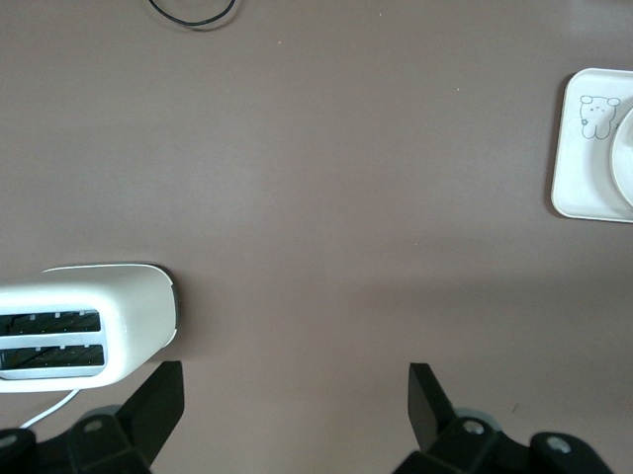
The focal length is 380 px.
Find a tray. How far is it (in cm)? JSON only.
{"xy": [584, 168], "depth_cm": 57.6}
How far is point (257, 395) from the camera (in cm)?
61.1
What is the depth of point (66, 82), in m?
0.57
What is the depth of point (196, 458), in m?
0.62
